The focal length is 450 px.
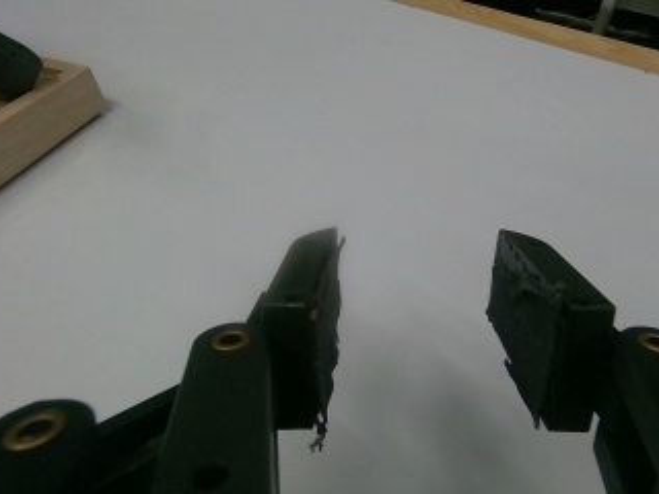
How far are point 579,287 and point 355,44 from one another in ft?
1.047

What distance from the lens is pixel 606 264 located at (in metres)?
0.190

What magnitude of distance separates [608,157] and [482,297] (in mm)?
134

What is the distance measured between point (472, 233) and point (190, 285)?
0.128 metres

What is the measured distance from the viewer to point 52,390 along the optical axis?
0.546ft

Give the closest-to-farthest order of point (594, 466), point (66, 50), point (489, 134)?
point (594, 466) < point (489, 134) < point (66, 50)

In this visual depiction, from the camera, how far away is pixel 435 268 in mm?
193

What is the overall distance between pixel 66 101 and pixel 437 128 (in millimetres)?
209

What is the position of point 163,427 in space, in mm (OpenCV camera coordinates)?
(-25, 27, 69)

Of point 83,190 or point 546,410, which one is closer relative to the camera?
point 546,410

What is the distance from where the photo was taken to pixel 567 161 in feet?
0.788

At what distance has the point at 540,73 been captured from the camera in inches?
12.19

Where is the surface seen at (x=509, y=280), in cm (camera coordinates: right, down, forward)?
(3.8, 0.7, 9.0)

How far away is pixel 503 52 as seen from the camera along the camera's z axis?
332 mm

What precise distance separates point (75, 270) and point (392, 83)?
0.219 meters

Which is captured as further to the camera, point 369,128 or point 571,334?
point 369,128

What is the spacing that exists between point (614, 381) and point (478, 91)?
0.878 ft

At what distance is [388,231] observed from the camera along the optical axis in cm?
21.0

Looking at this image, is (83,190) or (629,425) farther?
(83,190)

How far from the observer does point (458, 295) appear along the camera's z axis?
0.602 feet

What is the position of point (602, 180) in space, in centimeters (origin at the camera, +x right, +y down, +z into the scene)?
(14.8, -3.6, 22.8)

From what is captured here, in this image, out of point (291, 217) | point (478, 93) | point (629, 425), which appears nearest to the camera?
point (629, 425)

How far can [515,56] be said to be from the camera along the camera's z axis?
0.327 meters
